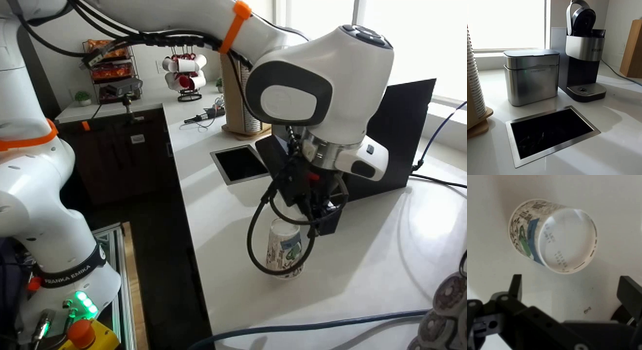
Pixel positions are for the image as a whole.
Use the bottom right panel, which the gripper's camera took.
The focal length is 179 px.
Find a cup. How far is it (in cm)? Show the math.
Pixel: (567, 240)
Edges: (544, 266), (560, 204)
Size in the image = √((560 - 544)² + (266 - 204)²) = 64 px
Actual size ≈ 5.4 cm
Distance from the camera = focal length · actual size / size in the image = 179 · 5.4 / 64 = 15.1 cm
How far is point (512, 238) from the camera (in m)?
0.247
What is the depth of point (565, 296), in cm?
31.1
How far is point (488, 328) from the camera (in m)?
0.114
